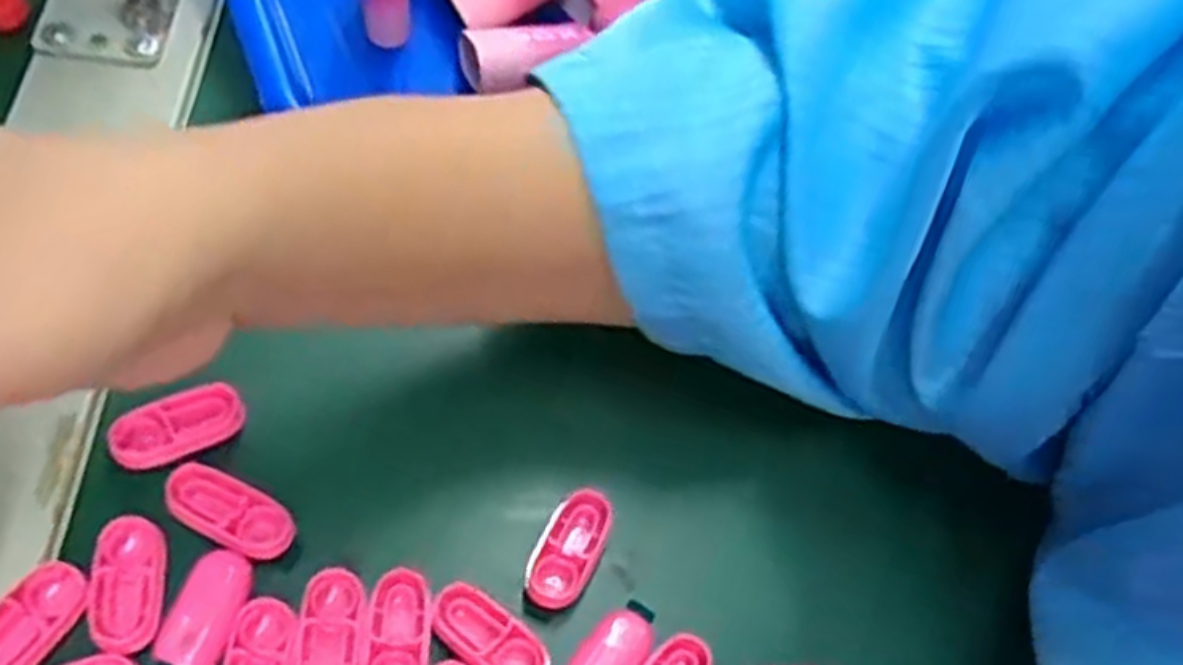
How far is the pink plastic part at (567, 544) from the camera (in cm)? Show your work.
Opposite edges: (598, 491), (538, 612)
Physical size ≈ 3.7 cm
Apparent size = √((598 − 538)² + (612 − 491)²) = 135 px
Focal length ≈ 1020 px
Distance from the camera = focal length × physical size ÷ apparent size = 1020 × 3.7 ÷ 135 = 28.0 cm
